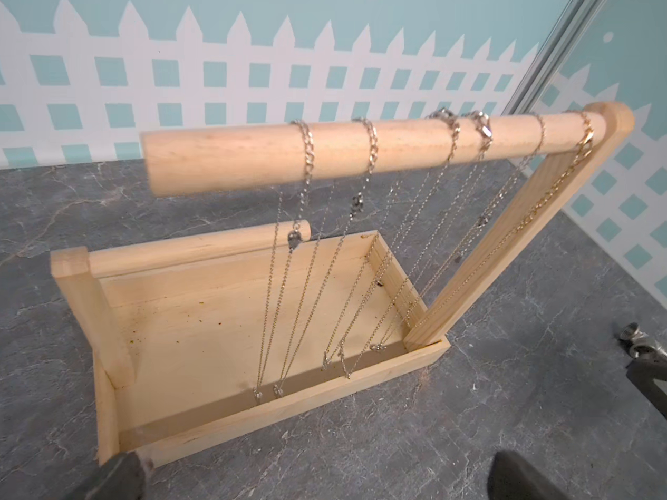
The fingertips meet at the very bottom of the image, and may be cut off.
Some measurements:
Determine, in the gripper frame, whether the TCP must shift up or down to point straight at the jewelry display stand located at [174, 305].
down
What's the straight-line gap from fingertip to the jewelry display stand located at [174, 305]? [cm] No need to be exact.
28
